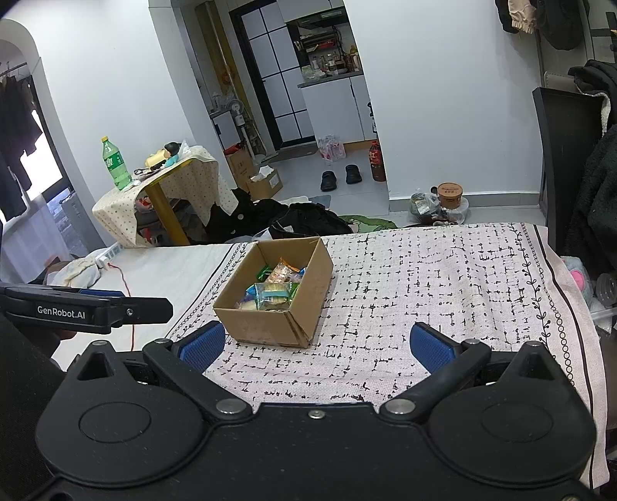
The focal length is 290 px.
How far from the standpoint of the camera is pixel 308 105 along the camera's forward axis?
2530 millimetres

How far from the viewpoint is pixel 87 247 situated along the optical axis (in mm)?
2060

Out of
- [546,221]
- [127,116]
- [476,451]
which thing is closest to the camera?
[476,451]

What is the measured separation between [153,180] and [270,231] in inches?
26.16

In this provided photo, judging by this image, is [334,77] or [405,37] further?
[334,77]

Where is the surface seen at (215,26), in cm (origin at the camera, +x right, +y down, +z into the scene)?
(-120.2, -269.7, 245.5)

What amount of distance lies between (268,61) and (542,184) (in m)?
3.01

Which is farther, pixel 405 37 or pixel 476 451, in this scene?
pixel 405 37

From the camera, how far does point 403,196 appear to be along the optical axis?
1.60 meters

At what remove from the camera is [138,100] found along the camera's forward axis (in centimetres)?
147.6

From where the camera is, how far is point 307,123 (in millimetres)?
3164

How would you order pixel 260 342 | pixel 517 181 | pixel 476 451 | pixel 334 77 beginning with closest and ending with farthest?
1. pixel 476 451
2. pixel 260 342
3. pixel 517 181
4. pixel 334 77

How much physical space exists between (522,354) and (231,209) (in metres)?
1.43

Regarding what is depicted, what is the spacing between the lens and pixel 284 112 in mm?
3143

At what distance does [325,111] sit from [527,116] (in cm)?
190.4

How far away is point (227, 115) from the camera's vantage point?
2.83m

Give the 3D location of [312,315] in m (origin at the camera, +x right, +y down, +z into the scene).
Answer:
(-0.007, 0.105, 0.490)

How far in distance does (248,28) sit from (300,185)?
7.160ft

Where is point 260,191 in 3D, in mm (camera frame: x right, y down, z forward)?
(-444, -491, 2194)

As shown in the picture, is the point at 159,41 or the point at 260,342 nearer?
the point at 260,342

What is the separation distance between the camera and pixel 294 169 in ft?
8.92

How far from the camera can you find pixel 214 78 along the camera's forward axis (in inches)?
110.30

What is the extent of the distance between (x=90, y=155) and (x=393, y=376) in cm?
196.2
